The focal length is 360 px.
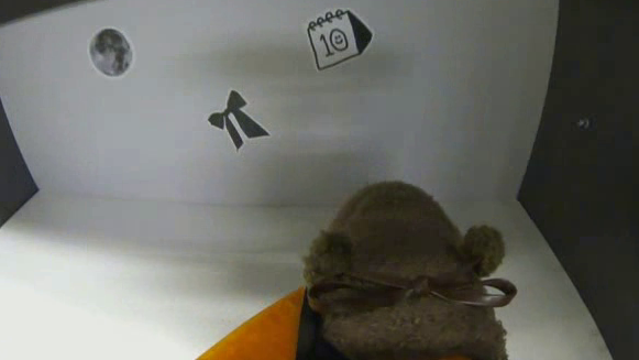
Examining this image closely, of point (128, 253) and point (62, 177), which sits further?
point (62, 177)

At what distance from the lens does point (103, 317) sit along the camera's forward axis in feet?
0.623

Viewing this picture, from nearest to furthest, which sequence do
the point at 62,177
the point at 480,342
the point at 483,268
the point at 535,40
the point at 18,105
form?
the point at 480,342 < the point at 483,268 < the point at 535,40 < the point at 18,105 < the point at 62,177

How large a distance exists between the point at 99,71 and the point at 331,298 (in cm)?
24.9

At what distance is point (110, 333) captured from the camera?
7.10 inches

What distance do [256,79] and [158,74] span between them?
2.95 inches

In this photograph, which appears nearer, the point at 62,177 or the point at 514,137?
the point at 514,137

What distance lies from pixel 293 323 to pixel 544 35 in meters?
0.257

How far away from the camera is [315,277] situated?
122 mm

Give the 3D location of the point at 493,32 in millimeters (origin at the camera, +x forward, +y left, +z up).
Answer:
(200, -121, 111)

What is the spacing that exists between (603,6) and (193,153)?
0.316 metres

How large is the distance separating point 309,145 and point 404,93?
82 millimetres

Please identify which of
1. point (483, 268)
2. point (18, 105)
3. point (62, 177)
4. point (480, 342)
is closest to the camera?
point (480, 342)

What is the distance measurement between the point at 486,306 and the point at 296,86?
0.628 ft

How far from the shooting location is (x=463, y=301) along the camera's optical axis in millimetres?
102

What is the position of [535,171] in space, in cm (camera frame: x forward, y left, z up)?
(25.2, -17.7, 0.2)

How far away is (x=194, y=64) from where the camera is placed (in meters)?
0.222

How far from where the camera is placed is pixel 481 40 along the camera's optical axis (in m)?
0.205

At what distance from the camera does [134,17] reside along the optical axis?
0.198 m

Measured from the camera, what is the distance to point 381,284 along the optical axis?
0.112 metres

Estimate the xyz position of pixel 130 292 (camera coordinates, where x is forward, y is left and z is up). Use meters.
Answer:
(0.214, 0.132, -0.096)

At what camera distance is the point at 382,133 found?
253 mm

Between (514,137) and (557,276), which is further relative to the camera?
(514,137)
